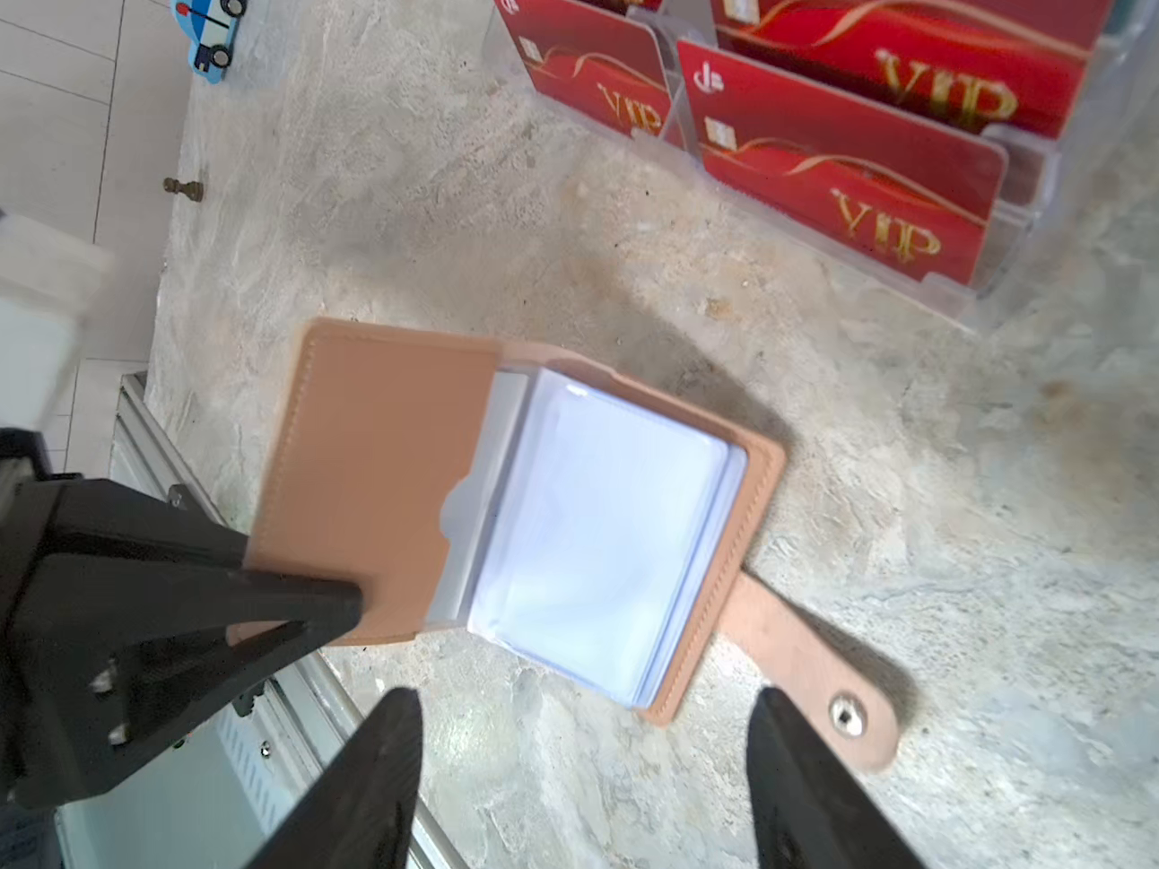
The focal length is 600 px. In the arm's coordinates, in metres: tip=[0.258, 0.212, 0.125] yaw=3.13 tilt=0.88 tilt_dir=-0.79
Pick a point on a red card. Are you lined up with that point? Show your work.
Red card: pixel (935, 6)
Where the gripper would land, going straight down: (815, 588)
Gap right in the image ≈ 0.049 m
Gap up in the image ≈ 0.119 m
Image right, in the arm's axes = (cos(yaw), sin(yaw)) = (cos(3.13), sin(3.13)) = (-1.000, 0.012)
Image up, in the arm's axes = (-sin(yaw), cos(yaw)) = (-0.012, -1.000)
Move = gap right * image right + gap up * image up = 0.049 * (-1.000, 0.012) + 0.119 * (-0.012, -1.000) = (-0.050, -0.118) m
New position = tip + move = (0.258, 0.212) + (-0.050, -0.118) = (0.208, 0.094) m
Distance to move = sqrt((-0.050)^2 + (-0.118)^2) = 0.128 m
Lined up (within 0.02 m)? 0.128 >= 0.02, so no
